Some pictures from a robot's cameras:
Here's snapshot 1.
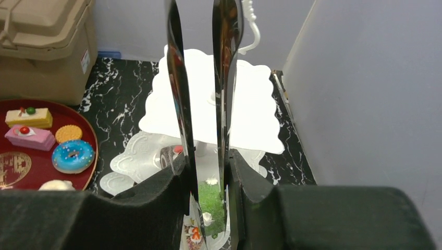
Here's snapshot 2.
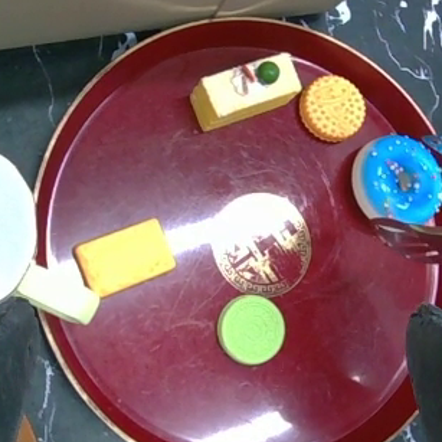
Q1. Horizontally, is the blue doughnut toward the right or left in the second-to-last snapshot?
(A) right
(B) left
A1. (B) left

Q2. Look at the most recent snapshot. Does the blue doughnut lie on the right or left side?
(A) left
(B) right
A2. (B) right

